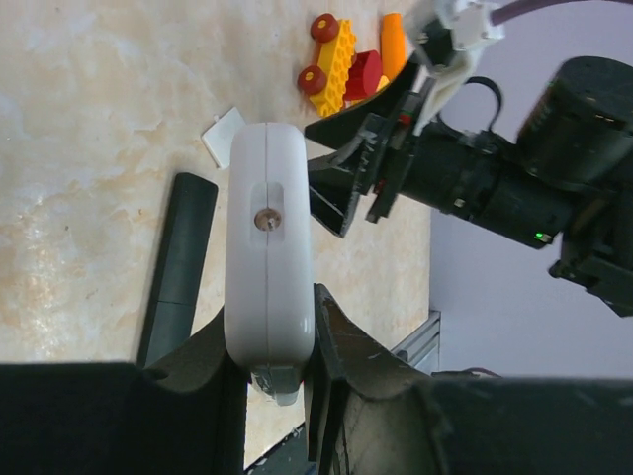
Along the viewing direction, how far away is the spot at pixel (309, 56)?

Somewhere near 45.4 cm.

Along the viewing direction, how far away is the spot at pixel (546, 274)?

Somewhere near 81.3 cm.

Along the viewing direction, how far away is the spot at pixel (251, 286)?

Somewhere near 8.1 cm.

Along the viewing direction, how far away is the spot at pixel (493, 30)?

Somewhere near 24.6 cm.

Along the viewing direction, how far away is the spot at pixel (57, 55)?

Somewhere near 23.1 cm.

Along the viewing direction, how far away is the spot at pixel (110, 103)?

Somewhere near 26.1 cm.

